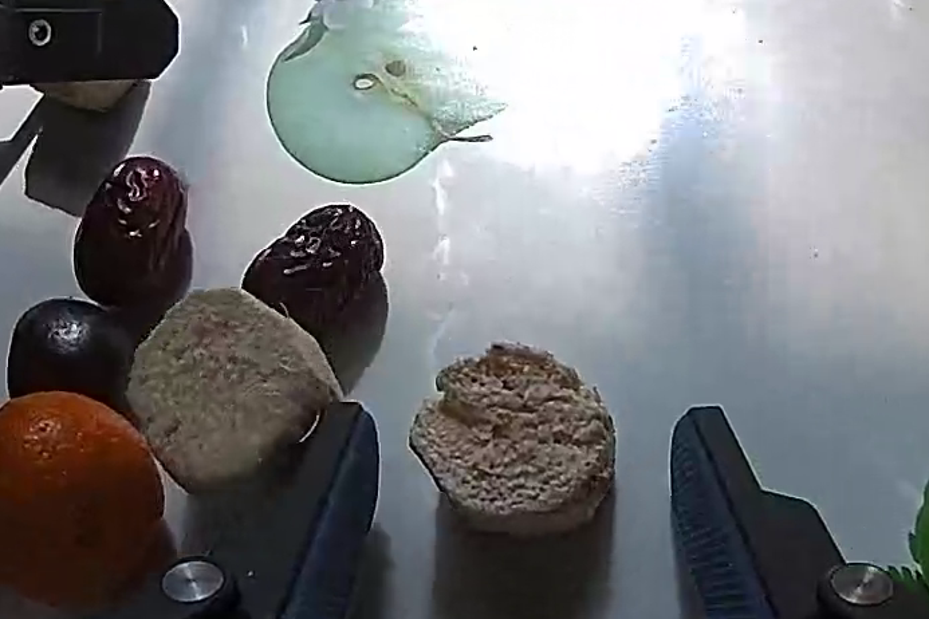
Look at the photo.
Q1. If the robot picked up the round beige chunk, would it need to carry it left or right to reach the dark round fruit at (70, 351)?
A1. Left

Q2. Is the width of the round beige chunk too great for fingers that open to 40mm?
A2. No

